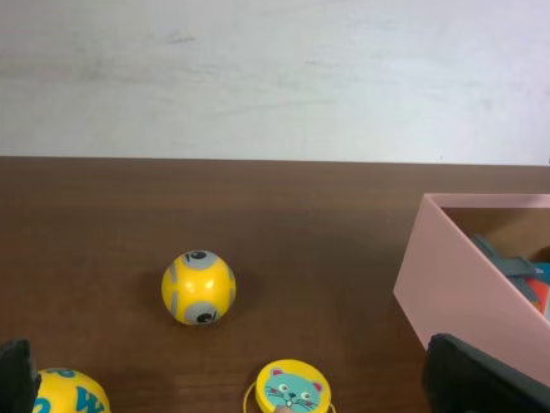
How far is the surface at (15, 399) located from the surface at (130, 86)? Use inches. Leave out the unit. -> 21.0
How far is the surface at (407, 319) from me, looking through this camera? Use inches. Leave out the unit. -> 14.0
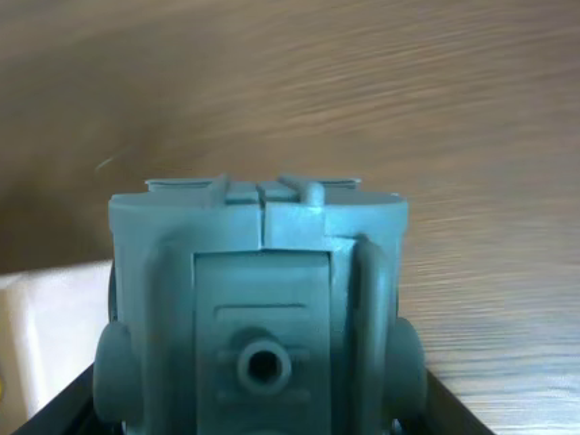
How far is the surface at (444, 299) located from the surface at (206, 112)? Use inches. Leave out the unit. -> 7.5
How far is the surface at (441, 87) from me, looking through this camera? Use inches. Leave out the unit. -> 10.7
